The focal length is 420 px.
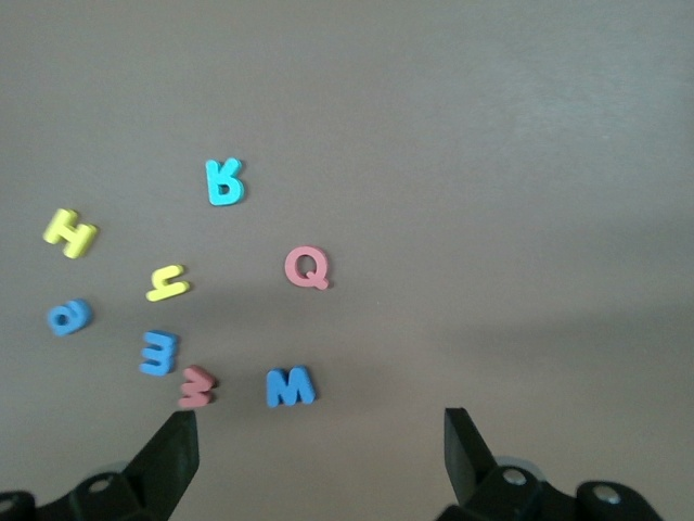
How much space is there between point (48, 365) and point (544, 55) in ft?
1.540

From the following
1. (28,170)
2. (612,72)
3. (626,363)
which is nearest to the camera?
(612,72)

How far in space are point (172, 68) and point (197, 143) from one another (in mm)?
58

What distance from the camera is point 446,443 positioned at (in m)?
0.148

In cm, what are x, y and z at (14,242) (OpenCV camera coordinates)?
(-28.1, -1.7, 34.8)

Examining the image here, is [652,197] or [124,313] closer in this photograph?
[652,197]

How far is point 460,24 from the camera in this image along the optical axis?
294 mm

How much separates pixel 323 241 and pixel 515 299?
152 millimetres

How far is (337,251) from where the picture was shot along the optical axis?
32.5 centimetres

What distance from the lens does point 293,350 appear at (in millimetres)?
340

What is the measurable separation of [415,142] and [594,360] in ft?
0.701

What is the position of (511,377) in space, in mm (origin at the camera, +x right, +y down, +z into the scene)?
(126, 89, 325)

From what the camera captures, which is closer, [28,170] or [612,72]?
[612,72]

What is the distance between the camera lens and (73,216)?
1.093ft

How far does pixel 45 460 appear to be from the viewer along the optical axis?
37.8 centimetres

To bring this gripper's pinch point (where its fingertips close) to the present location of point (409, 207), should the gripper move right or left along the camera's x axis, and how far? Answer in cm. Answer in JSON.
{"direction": "right", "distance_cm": 5.5}

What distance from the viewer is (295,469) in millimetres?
355

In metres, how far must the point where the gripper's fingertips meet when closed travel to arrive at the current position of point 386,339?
0.172

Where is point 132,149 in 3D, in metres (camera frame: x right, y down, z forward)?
(-0.171, -0.089, 0.328)

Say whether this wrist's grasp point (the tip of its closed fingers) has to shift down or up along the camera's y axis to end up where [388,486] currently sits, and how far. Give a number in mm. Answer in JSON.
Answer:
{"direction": "down", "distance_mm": 127}

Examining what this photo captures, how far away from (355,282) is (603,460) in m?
0.239

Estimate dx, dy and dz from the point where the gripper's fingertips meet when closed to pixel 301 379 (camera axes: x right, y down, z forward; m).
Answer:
(-0.027, 0.033, 0.170)

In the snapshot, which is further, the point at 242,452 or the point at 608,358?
the point at 242,452

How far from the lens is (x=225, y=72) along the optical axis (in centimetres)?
31.4

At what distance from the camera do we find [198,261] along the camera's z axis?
33.7cm

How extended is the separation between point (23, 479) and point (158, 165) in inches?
12.50

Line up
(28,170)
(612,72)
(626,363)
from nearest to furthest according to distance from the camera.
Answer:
(612,72)
(626,363)
(28,170)
